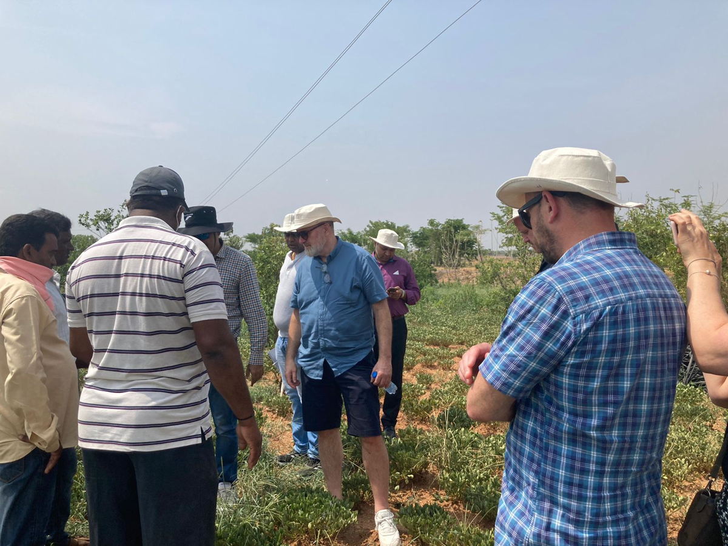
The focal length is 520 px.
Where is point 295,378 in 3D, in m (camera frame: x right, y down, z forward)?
(-0.52, 0.80, 3.92)

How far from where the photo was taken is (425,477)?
14.2ft

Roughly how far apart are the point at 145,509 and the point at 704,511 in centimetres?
203

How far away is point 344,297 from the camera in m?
3.51

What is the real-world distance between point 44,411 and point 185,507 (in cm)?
102

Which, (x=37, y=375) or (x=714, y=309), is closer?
(x=714, y=309)

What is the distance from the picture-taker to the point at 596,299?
143 centimetres

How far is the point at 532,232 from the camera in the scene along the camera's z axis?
1.77 meters

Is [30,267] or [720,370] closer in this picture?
[720,370]

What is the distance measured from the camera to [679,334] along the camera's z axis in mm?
1517

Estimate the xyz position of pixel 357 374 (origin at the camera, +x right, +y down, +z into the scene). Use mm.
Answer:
(-47, 678, 3469)

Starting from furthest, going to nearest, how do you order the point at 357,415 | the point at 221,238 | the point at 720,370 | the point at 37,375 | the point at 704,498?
the point at 221,238 → the point at 357,415 → the point at 37,375 → the point at 704,498 → the point at 720,370

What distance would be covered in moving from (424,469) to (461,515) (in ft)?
2.45

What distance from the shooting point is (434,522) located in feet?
10.8

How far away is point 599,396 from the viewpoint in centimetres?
146

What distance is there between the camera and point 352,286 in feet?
11.5

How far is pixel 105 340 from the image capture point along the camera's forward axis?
2.09 metres

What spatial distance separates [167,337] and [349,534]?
7.03 ft

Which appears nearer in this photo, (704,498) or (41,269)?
(704,498)

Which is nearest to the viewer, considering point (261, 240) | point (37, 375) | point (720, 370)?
point (720, 370)

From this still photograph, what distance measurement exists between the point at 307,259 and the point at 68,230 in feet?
5.44

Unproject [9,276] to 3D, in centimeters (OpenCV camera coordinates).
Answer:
(-176, 2, 256)

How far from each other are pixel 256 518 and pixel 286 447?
6.17 feet
